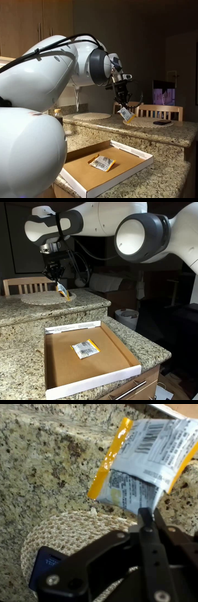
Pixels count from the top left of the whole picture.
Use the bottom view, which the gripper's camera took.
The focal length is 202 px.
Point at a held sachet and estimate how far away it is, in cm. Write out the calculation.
Location: (156, 453)
Opposite edges: (125, 509), (169, 419)
Apparent size = sqrt((169 - 125)^2 + (509 - 419)^2) = 100 px
Real size ≈ 7.8 cm
Depth = focal length * real size / apparent size = 202 * 7.8 / 100 = 15.8 cm
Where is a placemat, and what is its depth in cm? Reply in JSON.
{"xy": [60, 533], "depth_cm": 39.0}
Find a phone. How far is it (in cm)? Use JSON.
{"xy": [43, 562], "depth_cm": 41.7}
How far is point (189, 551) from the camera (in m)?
0.099
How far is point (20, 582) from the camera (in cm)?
49.1
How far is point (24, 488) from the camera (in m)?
0.361
